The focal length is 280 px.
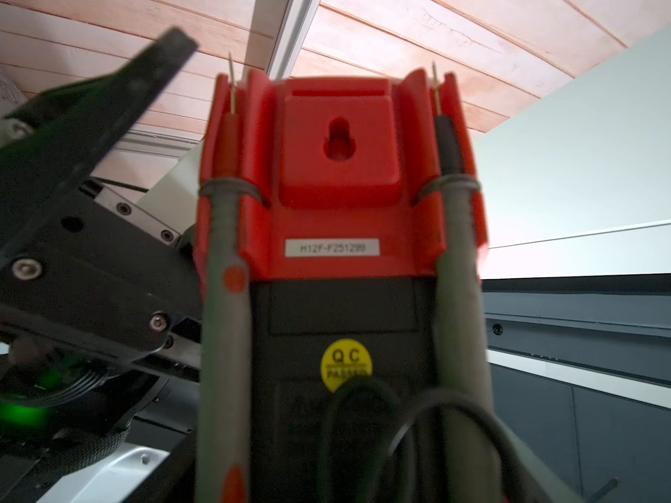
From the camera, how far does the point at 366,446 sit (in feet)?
0.20

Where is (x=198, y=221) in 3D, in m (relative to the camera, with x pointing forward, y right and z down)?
(0.066, -0.031, -0.006)

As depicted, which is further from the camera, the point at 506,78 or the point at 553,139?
the point at 553,139

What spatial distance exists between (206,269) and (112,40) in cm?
52.1

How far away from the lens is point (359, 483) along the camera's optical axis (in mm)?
60

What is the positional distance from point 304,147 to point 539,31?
0.58 metres

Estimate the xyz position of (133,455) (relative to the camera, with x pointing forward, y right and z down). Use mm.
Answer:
(164, -116, 110)

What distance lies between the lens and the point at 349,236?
0.07m

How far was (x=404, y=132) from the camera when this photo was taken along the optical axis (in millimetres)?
76

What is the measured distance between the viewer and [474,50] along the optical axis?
0.47 metres

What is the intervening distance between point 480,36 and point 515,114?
11.39 inches

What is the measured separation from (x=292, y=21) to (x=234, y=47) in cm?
12.6

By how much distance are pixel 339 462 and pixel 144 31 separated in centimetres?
53.5

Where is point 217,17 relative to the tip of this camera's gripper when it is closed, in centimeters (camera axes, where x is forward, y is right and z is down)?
(29.1, -15.9, -34.1)

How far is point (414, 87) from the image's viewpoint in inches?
3.00

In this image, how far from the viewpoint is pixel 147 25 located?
0.39m

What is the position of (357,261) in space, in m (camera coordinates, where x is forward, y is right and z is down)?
(0.070, 0.005, 0.003)

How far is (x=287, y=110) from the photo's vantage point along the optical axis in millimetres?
75

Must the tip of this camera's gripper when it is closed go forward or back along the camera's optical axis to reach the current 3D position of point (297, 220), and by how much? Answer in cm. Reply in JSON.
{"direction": "back", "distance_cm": 2.2}

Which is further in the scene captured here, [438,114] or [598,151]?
[598,151]

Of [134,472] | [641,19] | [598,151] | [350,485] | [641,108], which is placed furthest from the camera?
[598,151]

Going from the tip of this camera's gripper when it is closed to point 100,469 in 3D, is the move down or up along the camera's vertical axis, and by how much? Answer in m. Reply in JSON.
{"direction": "down", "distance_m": 0.062}

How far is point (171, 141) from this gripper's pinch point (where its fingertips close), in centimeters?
73.7

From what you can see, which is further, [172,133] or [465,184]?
[172,133]

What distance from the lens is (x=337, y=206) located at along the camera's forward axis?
0.07m

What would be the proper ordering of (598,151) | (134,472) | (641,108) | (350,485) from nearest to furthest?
(350,485) → (134,472) → (641,108) → (598,151)
